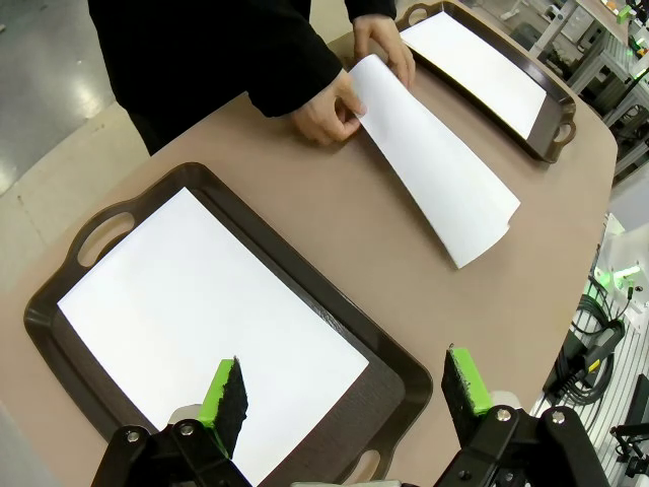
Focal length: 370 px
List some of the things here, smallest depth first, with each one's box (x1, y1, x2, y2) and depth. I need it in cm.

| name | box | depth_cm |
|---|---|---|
| dark brown tray | [24, 163, 432, 486] | 38.0 |
| coiled black cable | [561, 353, 615, 406] | 56.1 |
| dark brown tray | [396, 1, 576, 163] | 61.0 |
| coiled black cable | [571, 294, 610, 336] | 65.4 |

